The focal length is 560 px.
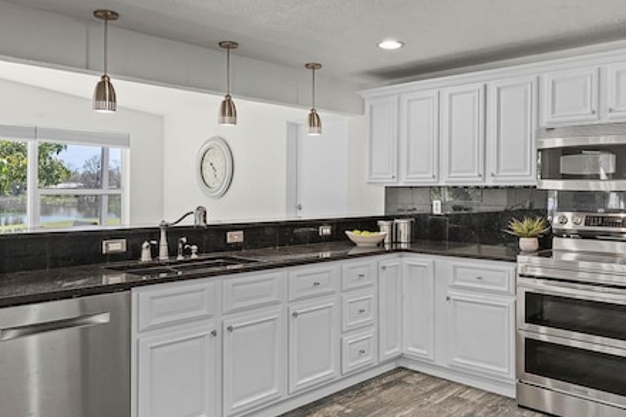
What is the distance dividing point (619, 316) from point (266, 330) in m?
1.93

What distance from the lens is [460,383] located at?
3.81 metres

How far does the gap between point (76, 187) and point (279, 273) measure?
4.60m

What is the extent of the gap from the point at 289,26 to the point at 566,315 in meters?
2.35

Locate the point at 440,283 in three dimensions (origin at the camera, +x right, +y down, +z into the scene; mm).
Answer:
(879, 518, 3831)

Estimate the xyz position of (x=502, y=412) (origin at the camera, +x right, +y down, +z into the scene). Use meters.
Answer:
(1.14, 1.21, 3.34)

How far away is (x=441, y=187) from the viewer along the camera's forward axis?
4534mm

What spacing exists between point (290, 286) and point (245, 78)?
5.37 ft

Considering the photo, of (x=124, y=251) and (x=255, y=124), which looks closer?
(x=124, y=251)

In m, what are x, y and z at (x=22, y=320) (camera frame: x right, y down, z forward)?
(-1.13, 0.44, 2.26)

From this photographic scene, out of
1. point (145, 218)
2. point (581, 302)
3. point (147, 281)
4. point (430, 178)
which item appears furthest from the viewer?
point (145, 218)

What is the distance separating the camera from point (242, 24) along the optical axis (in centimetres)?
326

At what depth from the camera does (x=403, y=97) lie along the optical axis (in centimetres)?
440

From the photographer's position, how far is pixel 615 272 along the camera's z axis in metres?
2.99

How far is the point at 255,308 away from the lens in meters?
3.09

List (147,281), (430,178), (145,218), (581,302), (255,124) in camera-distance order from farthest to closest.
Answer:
(145,218) → (255,124) → (430,178) → (581,302) → (147,281)

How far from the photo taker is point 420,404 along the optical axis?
3447 mm

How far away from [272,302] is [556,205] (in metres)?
2.13

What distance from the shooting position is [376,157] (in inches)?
182

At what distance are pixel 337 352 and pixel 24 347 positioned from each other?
6.16 feet

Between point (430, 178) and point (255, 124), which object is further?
point (255, 124)

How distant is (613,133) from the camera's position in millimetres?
3305

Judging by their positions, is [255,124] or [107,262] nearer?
[107,262]
